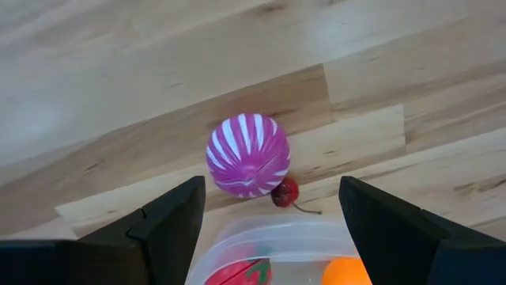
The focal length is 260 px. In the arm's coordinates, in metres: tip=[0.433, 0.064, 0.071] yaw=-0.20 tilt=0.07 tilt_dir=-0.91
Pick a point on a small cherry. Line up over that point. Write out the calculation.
Small cherry: pixel (283, 193)
Where the gripper would land: (268, 149)
Gap right in the picture ≈ 0.014 m
Gap up in the picture ≈ -0.046 m
Picture right, in the arm's axes = (cos(yaw), sin(yaw)) = (cos(-0.20), sin(-0.20)) = (0.980, -0.199)
Picture up, in the arm's axes = (-sin(yaw), cos(yaw)) = (0.199, 0.980)
Move = gap right · picture right + gap up · picture up = 0.014 · (0.980, -0.199) + (-0.046) · (0.199, 0.980) = (0.005, -0.048) m
New position = tip + move = (0.433, 0.064) + (0.005, -0.048) = (0.438, 0.016) m
Distance to move = √(0.005² + (-0.048)²) = 0.048 m
Lined up before moving (within 0.02 m)? 0.048 ≥ 0.02, so no
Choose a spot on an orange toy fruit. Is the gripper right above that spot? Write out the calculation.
Orange toy fruit: pixel (345, 272)
Where the gripper would land: (268, 149)
Gap right in the picture ≈ 0.067 m
Gap up in the picture ≈ -0.117 m
Picture right, in the arm's axes = (cos(yaw), sin(yaw)) = (cos(-0.20), sin(-0.20)) = (0.980, -0.199)
Picture up, in the arm's axes = (-sin(yaw), cos(yaw)) = (0.199, 0.980)
Move = gap right · picture right + gap up · picture up = 0.067 · (0.980, -0.199) + (-0.117) · (0.199, 0.980) = (0.042, -0.128) m
New position = tip + move = (0.433, 0.064) + (0.042, -0.128) = (0.475, -0.064) m
Distance to move = √(0.042² + (-0.128)²) = 0.135 m
Lined up (within 0.02 m)? 0.135 ≥ 0.02, so no
